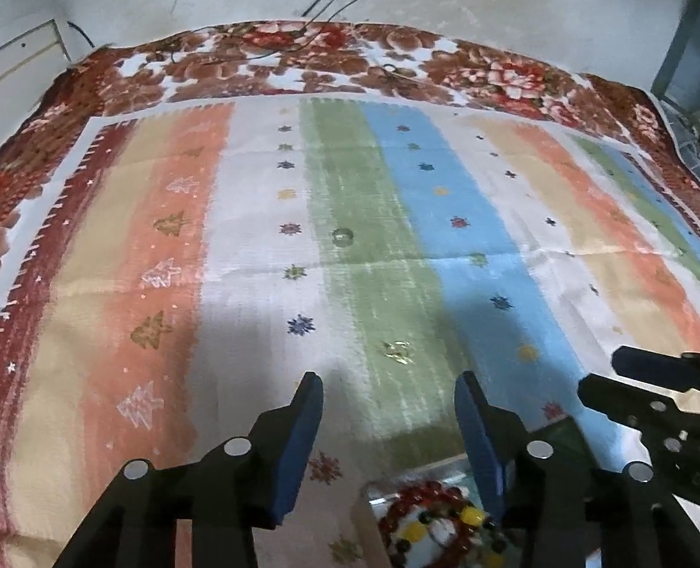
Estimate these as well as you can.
Is the gap between the camera and the point at 146,439 smaller than 0.4 meters?
1) Yes
2) No
Answer: 1)
Please tell me the depth of the point at 158,535 as seen from the camera.
1) 0.11 meters
2) 0.05 meters
Answer: 2)
So how far away from us is the point at 474,47 in this picture?
1) 1.50 meters
2) 0.79 meters
Answer: 2)
how far away is the point at 609,530 from the point at 146,439
1) 0.06 meters
2) 0.09 meters
3) 0.16 meters
4) 0.26 meters
Answer: 4)
What's the camera depth reading for the point at 311,115?
1) 0.54 meters
2) 2.23 meters
3) 1.39 meters
4) 0.87 meters
Answer: 1)
Need to know the nearer one: the point at 412,334 or the point at 609,530.
1) the point at 412,334
2) the point at 609,530
Answer: 2)
How far is the point at 247,96 from me, looking through this camera?
1) 0.06 meters
2) 0.58 meters
3) 0.13 meters
4) 0.27 meters
Answer: 2)
